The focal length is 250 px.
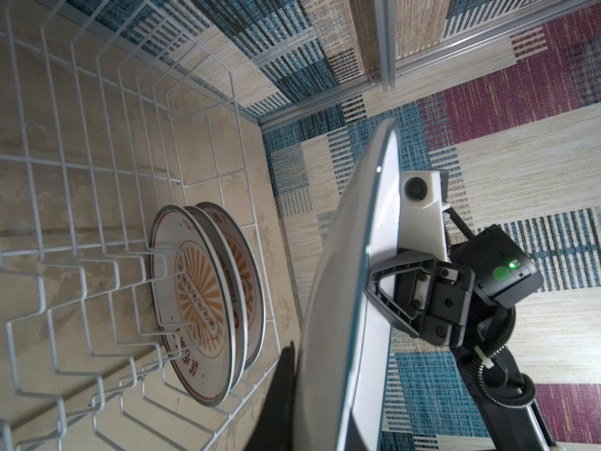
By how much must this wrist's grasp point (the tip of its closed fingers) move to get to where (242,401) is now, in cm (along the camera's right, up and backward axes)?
(-7.1, -14.9, -21.5)

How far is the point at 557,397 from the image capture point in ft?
1.889

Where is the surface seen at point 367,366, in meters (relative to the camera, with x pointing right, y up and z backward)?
(0.046, -0.091, -0.175)

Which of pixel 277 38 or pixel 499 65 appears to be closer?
pixel 277 38

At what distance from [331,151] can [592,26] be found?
2.011ft

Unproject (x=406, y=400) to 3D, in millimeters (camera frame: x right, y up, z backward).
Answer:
(295, -452, -704)

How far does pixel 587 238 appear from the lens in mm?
534

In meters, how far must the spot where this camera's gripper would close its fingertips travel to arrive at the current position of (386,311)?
0.120

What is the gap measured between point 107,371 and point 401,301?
1.051ft

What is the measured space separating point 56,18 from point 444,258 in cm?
50.4

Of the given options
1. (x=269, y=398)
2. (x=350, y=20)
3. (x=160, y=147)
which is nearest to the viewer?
(x=269, y=398)

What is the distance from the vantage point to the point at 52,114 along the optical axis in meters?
0.279

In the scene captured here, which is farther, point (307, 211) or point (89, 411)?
point (307, 211)

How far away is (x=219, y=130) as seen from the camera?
0.558m

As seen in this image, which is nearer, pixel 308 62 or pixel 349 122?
pixel 308 62

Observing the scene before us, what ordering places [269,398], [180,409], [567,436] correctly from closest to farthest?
[269,398]
[180,409]
[567,436]

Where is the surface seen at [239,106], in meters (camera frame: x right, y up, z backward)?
(-0.166, 0.304, -0.688)

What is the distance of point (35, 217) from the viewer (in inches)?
9.90

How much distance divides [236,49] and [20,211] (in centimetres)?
42.0

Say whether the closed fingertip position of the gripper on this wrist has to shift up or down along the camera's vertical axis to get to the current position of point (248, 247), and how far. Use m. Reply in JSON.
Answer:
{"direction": "up", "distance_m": 0.027}

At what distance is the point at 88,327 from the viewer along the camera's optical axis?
27.9cm

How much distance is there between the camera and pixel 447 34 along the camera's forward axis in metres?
0.566

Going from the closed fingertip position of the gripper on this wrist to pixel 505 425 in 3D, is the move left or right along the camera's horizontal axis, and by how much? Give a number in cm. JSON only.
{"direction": "right", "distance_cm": 23.5}

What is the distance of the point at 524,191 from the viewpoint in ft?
1.868

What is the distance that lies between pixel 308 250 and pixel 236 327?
1.811 feet

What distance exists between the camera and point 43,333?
9.65 inches

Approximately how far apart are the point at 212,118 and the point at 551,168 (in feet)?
2.503
